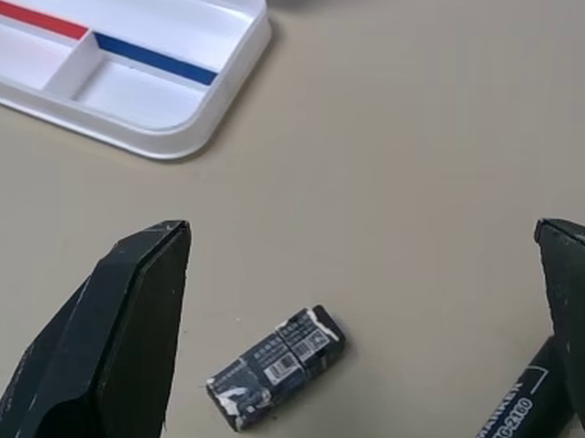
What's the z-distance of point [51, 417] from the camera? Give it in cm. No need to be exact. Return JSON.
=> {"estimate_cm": 7}
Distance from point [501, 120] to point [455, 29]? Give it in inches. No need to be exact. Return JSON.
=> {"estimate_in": 2}
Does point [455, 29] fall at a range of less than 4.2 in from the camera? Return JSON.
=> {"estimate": false}
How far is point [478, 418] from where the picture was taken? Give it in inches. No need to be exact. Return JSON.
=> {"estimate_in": 7}
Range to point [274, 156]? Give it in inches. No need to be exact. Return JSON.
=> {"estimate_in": 9}
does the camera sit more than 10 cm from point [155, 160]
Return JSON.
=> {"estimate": true}
